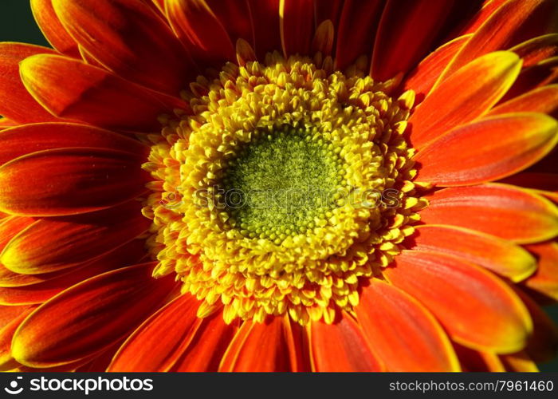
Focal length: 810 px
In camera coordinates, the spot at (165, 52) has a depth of 3.7 inches.
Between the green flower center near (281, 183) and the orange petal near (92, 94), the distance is 1.0 inches.
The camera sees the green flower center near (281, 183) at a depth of 3.9 inches.
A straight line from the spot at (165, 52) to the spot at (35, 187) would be 0.9 inches long.
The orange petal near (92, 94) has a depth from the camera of 3.7 inches.
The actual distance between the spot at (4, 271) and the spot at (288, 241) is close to 1.3 inches.
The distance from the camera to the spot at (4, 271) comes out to 3.6 inches.
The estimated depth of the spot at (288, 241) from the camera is 3.9 inches.
